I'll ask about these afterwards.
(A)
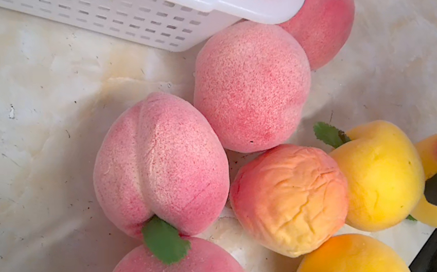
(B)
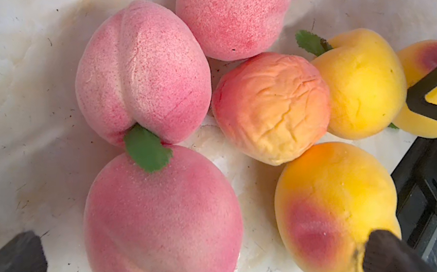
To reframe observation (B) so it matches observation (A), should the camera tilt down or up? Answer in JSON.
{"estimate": "up"}

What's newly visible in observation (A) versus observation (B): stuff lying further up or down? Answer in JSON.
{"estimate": "up"}

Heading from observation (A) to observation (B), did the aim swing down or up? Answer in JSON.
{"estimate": "down"}

